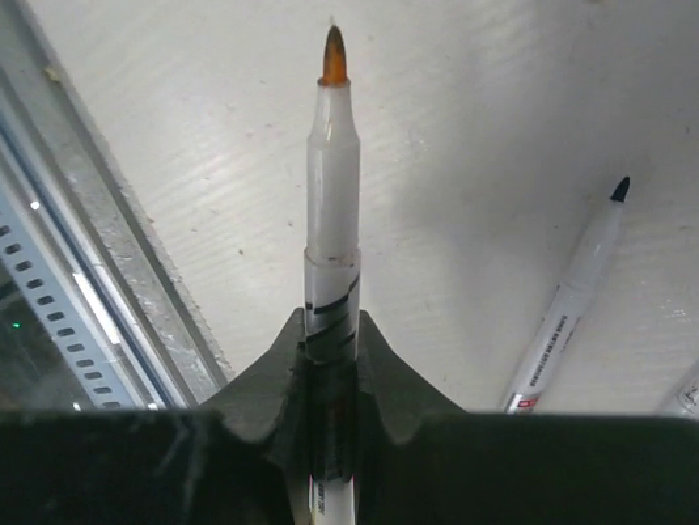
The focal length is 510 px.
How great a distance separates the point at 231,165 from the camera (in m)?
0.195

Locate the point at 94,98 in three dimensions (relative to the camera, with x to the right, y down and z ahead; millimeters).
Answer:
(-105, -68, 206)

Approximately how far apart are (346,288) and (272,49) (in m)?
0.105

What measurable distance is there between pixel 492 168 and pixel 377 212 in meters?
0.042

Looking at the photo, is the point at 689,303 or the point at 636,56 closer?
the point at 636,56

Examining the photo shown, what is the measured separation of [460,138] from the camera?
159 mm

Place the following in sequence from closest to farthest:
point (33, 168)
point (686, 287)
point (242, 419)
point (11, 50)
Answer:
point (242, 419) → point (686, 287) → point (11, 50) → point (33, 168)

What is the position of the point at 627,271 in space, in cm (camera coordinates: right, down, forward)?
(8.5, 0.3, 15.8)

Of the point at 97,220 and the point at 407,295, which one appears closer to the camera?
the point at 407,295

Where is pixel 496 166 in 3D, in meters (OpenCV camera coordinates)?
(0.046, -0.030, 0.159)

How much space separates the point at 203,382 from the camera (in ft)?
0.863

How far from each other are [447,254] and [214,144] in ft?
0.319

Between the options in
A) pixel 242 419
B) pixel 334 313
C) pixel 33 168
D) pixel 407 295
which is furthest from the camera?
pixel 33 168

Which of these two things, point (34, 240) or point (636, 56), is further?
point (34, 240)

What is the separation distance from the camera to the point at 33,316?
29.7 centimetres

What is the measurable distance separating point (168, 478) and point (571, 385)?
0.177 meters

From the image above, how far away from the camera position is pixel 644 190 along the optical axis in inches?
5.75

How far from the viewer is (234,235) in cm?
21.0

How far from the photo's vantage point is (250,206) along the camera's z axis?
0.200 metres

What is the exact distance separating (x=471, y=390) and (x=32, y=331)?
26.4 centimetres

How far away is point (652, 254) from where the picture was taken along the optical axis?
0.153 m

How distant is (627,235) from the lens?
0.503 ft

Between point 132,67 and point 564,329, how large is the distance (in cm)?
18.4
